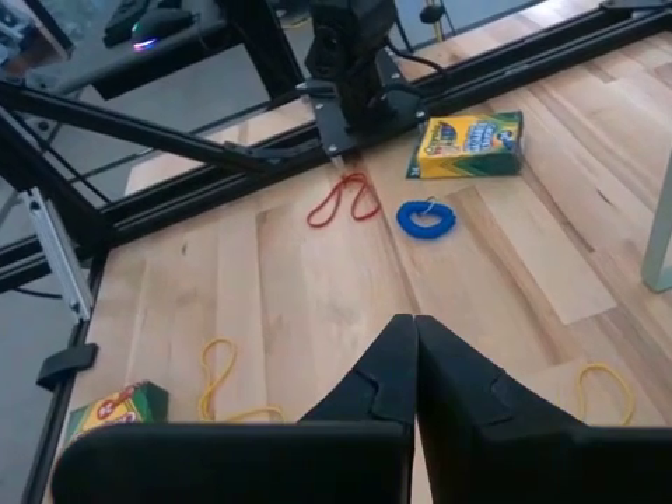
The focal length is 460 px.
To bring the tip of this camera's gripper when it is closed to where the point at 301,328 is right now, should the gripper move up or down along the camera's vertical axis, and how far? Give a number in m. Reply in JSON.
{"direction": "down", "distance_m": 0.048}

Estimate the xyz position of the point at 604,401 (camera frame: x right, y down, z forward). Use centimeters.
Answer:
(17.2, 9.6, 27.3)

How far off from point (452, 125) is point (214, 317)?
0.314 m

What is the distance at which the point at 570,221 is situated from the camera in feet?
1.217

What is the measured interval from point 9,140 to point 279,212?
27.7cm

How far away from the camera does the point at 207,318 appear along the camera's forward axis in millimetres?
450

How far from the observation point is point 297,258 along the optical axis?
46.3 centimetres

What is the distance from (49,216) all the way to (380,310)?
0.390 metres

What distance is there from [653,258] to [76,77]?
1011 mm

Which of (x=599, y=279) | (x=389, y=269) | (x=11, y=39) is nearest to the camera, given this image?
(x=599, y=279)

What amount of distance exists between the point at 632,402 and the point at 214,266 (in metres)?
0.399

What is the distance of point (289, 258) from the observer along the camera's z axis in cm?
46.7

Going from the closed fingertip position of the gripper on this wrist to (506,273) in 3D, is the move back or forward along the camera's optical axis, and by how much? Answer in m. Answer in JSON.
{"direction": "forward", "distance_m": 0.254}

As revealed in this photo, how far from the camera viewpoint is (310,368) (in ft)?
1.216

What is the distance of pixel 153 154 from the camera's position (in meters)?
0.722

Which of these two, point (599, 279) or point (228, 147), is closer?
point (599, 279)

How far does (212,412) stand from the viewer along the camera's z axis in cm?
37.7

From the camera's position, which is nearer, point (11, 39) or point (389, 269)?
point (389, 269)

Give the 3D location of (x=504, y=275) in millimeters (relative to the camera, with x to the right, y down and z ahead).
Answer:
(139, 19, 361)

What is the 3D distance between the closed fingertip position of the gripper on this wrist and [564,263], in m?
0.290

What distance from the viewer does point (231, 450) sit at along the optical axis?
1.36 inches

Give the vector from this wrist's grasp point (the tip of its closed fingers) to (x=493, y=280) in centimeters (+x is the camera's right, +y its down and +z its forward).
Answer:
(10.9, 0.4, 25.4)

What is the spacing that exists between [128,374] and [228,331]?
10.4cm

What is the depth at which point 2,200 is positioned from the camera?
2.839m

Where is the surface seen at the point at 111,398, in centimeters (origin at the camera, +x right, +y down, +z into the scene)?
(-18.4, 12.1, 38.8)

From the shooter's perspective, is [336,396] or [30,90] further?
[30,90]

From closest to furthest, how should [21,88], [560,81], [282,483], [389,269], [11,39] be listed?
1. [282,483]
2. [389,269]
3. [21,88]
4. [560,81]
5. [11,39]
